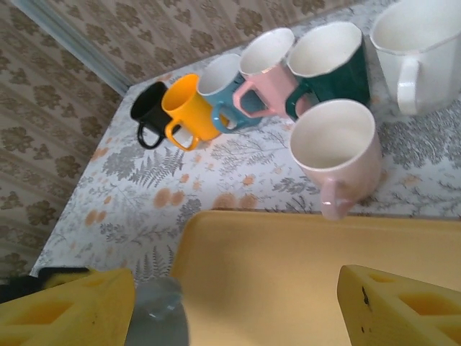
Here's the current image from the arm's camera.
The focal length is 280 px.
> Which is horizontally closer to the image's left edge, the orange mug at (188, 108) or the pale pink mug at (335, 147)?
the orange mug
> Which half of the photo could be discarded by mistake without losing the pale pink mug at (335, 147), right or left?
left
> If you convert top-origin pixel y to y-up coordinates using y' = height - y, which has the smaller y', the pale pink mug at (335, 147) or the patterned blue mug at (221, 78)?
the pale pink mug
